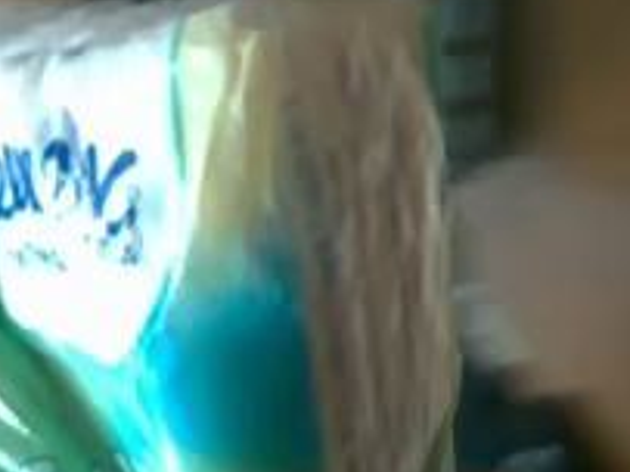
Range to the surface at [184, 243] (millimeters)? 68 millimeters
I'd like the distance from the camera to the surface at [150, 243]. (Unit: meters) 0.070 meters
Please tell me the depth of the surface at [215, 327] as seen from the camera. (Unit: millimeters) 69 millimeters
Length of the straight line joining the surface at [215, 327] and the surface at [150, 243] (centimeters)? 0.8 centimeters
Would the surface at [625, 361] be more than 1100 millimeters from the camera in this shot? no
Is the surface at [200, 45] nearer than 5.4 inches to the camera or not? yes
